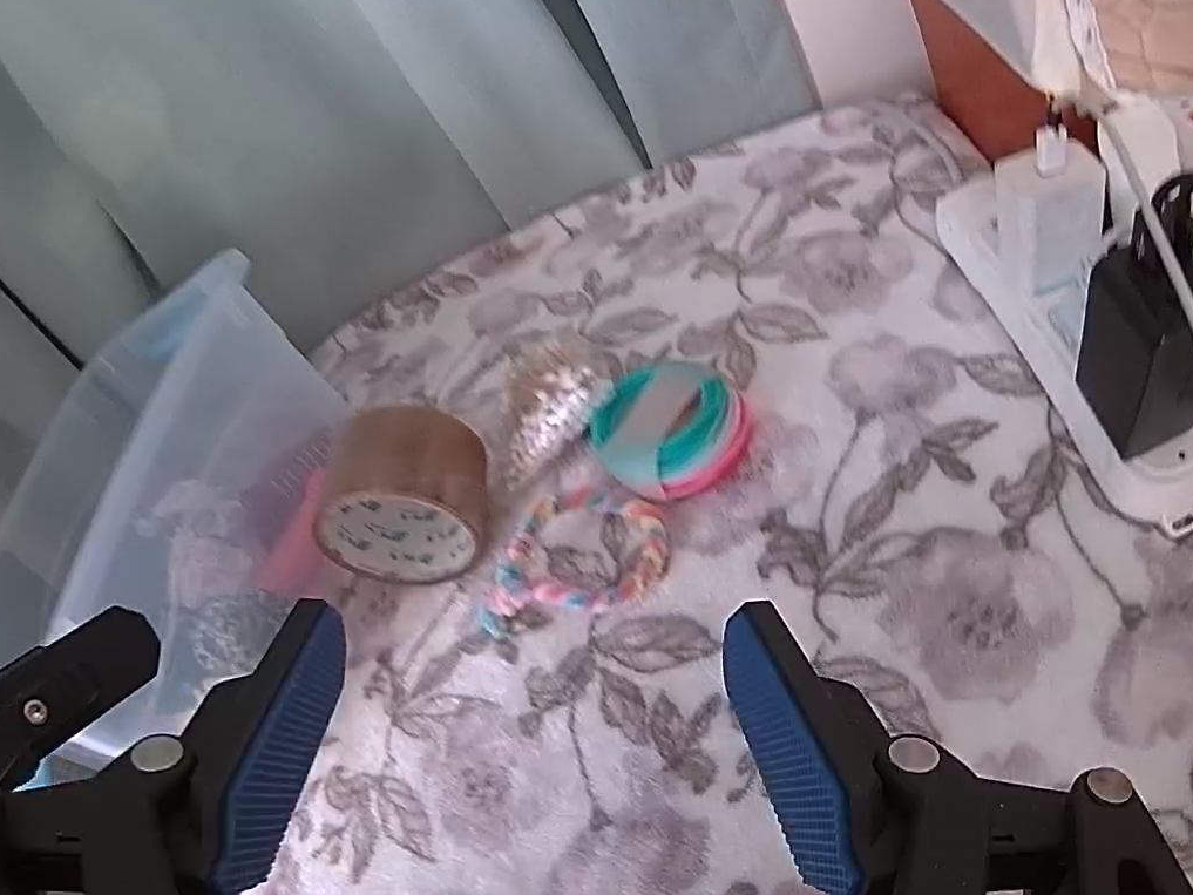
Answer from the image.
> Estimate the distance from the camera to the floral blanket located at (536, 892).
Estimated at 234 mm.
> Estimate the tape roll located at (406, 479)'s real width, not how big it looks in the image.
Best guess: 76 mm.
> Estimate depth: the container located at (164, 494).
Maybe 301 mm.
> What's the as-the-crow-flies distance from the container located at (164, 494) to the white power strip located at (967, 214)?
roughly 392 mm
